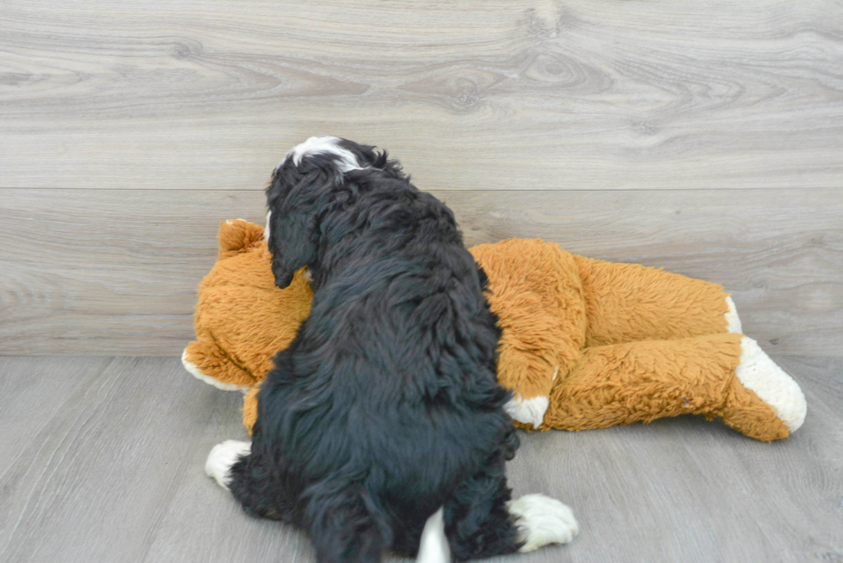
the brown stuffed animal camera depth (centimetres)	74
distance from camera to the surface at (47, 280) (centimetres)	88
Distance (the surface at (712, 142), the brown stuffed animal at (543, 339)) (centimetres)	28
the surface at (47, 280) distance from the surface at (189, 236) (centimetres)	16
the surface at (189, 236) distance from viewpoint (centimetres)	86
